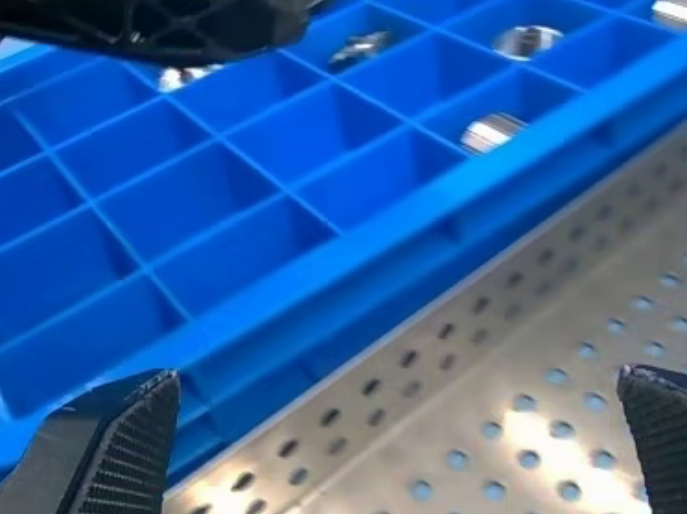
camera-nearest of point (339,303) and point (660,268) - Point (339,303).
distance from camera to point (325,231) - 25cm.
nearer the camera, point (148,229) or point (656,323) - Point (656,323).
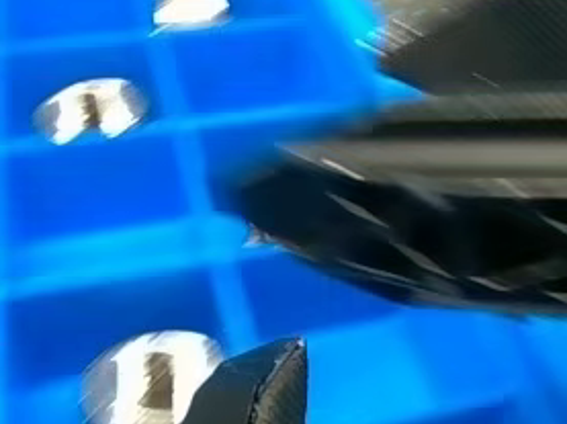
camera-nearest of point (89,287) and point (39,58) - Point (89,287).
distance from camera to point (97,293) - 19cm.
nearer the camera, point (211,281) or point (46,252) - Point (211,281).
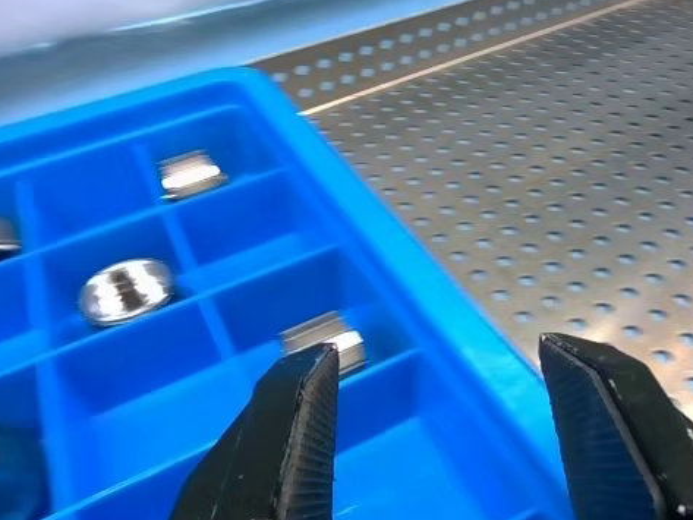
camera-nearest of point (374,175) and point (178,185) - Point (178,185).
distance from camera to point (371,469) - 18cm.
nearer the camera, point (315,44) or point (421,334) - Point (421,334).
